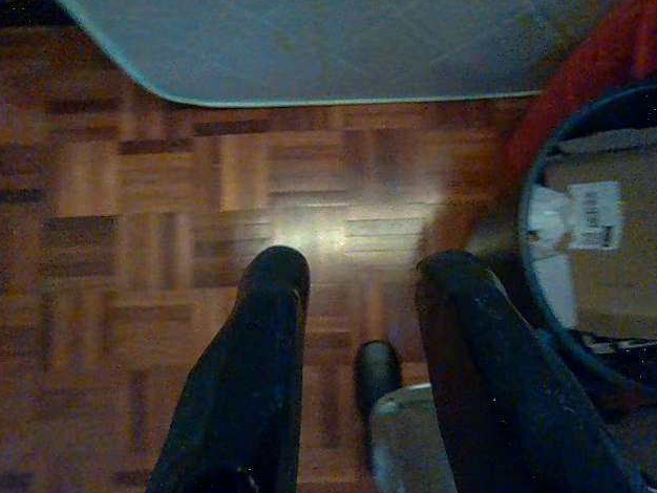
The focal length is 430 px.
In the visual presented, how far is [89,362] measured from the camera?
0.641m

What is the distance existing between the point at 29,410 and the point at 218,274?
0.349 m

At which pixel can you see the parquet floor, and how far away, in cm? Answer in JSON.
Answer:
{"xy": [150, 184], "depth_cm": 65.5}

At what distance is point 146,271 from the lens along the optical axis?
0.648 meters

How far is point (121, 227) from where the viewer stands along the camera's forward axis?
0.654 m

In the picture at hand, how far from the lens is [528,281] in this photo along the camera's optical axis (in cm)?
34.6

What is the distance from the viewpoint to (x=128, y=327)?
0.642 metres

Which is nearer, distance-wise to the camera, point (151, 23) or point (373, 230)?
point (151, 23)

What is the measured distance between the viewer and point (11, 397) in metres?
0.642

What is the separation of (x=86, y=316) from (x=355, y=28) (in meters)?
0.557

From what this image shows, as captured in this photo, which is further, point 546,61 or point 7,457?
point 7,457

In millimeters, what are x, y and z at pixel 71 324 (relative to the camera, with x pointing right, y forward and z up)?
(-390, 646, -119)

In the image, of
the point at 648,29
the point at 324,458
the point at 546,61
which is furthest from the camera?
the point at 324,458

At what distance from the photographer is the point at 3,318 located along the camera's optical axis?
2.136ft

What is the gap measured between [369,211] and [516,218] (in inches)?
11.89

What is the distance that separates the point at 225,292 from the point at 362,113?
0.342 m

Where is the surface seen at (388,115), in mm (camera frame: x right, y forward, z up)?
(92, 648, 200)

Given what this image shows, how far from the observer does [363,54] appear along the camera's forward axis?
50.7cm
